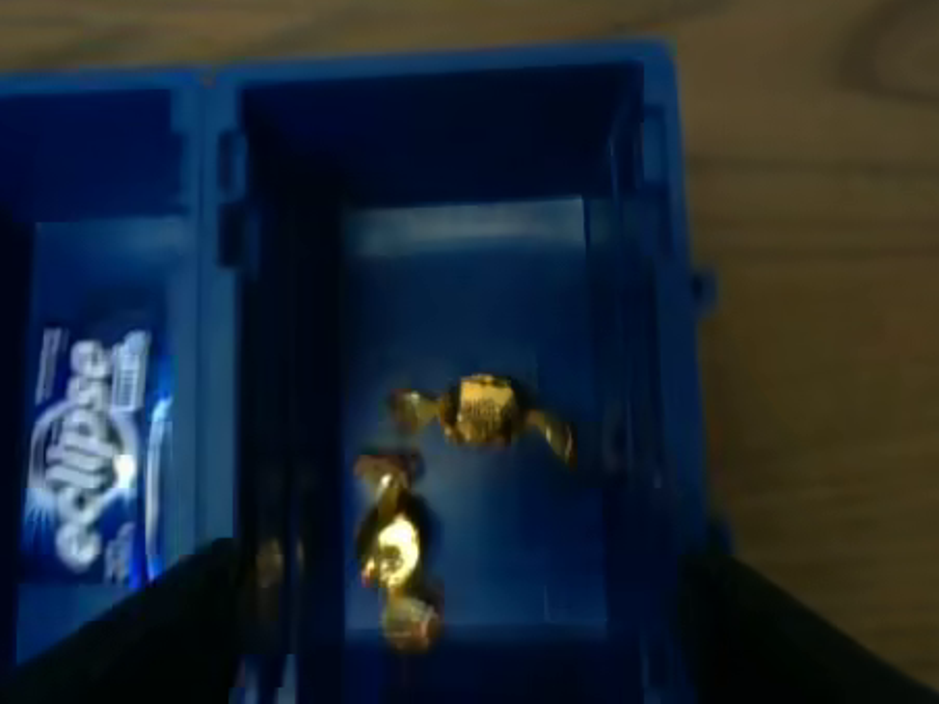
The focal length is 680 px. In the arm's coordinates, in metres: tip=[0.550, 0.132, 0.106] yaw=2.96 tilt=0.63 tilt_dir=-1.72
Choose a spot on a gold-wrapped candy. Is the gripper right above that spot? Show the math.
Gold-wrapped candy: at (485, 412)
Going straight down, the gripper lands at: (486, 485)
Gap right in the picture ≈ -0.001 m
Gap up in the picture ≈ 0.021 m
Picture right, in the arm's axes = (cos(yaw), sin(yaw)) = (cos(2.96), sin(2.96)) = (-0.984, 0.181)
Picture up, in the arm's axes = (-sin(yaw), cos(yaw)) = (-0.181, -0.984)
Move = gap right × picture right + gap up × picture up = -0.001 × (-0.984, 0.181) + 0.021 × (-0.181, -0.984) = (-0.003, -0.021) m
Target = tip + move = (0.550, 0.132) + (-0.003, -0.021) = (0.547, 0.111) m
Distance to move = √((-0.003)² + (-0.021)²) = 0.021 m
Lined up (within 0.02 m)? 0.021 ≥ 0.02, so no
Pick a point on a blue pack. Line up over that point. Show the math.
Blue pack: at (100, 416)
Going straight down, the gripper lands at: (486, 485)
Gap right in the picture ≈ -0.106 m
Gap up in the picture ≈ 0.017 m
Picture right, in the arm's axes = (cos(yaw), sin(yaw)) = (cos(2.96), sin(2.96)) = (-0.984, 0.181)
Picture up, in the arm's axes = (-sin(yaw), cos(yaw)) = (-0.181, -0.984)
Move = gap right × picture right + gap up × picture up = -0.106 × (-0.984, 0.181) + 0.017 × (-0.181, -0.984) = (0.101, -0.036) m
Target = tip + move = (0.550, 0.132) + (0.101, -0.036) = (0.651, 0.096) m
Distance to move = √(0.101² + (-0.036)²) = 0.107 m
Lined up before moving (within 0.02 m)? 0.107 ≥ 0.02, so no
